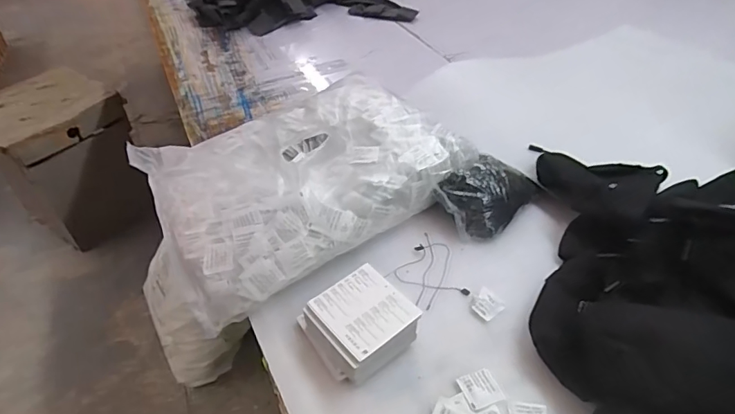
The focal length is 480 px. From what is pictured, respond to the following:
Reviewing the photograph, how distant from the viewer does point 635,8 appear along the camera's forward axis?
170.1cm

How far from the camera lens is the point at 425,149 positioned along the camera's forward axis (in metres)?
0.708

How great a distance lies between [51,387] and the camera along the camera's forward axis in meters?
1.367

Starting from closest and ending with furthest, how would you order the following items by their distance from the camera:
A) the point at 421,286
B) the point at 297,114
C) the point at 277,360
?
the point at 277,360 < the point at 421,286 < the point at 297,114

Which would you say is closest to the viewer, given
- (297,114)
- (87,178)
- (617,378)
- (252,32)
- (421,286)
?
(617,378)

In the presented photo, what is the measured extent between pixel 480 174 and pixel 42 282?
167.6 cm

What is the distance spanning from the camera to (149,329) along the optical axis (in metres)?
1.500

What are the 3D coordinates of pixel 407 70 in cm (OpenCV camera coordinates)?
(10.3, -34.6, 122.9)

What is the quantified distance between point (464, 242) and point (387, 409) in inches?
10.37

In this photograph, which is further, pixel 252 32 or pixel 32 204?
pixel 32 204

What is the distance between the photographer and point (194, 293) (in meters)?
0.616

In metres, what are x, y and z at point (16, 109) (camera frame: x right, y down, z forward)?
(-1.197, -0.332, 1.647)

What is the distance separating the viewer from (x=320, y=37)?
1356 millimetres

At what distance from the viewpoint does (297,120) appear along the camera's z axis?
0.788m

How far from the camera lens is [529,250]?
656mm

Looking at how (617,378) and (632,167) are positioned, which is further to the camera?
(632,167)

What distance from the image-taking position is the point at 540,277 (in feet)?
2.055

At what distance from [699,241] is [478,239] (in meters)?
0.263

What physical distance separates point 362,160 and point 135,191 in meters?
1.523

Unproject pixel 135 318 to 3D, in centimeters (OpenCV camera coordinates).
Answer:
(-74.9, 35.8, 155.7)

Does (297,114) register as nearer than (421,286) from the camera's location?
No

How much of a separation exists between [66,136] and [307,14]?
36.31 inches

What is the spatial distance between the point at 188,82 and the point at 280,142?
1.765 feet
